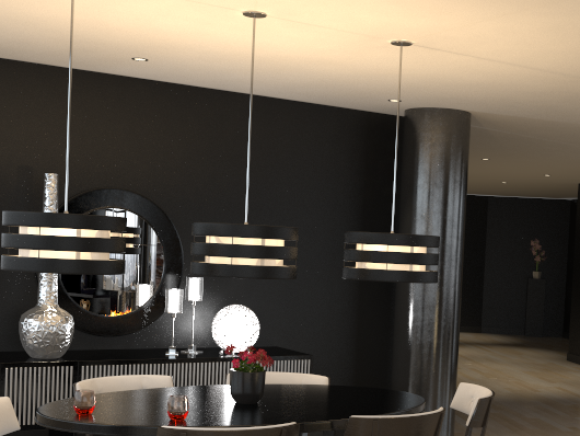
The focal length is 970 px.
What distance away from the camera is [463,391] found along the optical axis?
570cm

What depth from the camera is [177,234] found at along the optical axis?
7.35m

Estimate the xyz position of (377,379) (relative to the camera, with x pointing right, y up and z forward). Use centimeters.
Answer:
(75, -139, 823)

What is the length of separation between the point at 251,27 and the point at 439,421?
231 cm

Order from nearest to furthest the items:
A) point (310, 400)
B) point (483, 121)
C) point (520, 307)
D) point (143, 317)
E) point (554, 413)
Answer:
point (310, 400)
point (143, 317)
point (483, 121)
point (554, 413)
point (520, 307)

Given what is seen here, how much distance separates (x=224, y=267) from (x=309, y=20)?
4.45 feet

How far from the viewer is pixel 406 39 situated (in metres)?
5.34

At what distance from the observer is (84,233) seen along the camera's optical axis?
14.4ft

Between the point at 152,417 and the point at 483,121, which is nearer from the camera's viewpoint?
the point at 152,417

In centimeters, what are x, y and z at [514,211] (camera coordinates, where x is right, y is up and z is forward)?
(445, 13, 1887)

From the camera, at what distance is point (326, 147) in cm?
799

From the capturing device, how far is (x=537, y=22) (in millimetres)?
4733

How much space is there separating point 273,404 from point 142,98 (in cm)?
311

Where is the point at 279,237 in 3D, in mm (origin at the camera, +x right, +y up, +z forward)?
(-48, -95, 4765)

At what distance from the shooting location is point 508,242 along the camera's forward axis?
1886 cm

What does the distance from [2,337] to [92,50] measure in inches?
80.4

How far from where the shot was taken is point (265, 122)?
25.4ft

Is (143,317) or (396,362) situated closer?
(143,317)

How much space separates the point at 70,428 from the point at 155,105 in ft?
11.3

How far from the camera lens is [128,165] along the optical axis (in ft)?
23.6

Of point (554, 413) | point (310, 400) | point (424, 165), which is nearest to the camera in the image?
point (310, 400)

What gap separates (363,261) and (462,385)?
45.6 inches

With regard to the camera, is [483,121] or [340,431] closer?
[340,431]
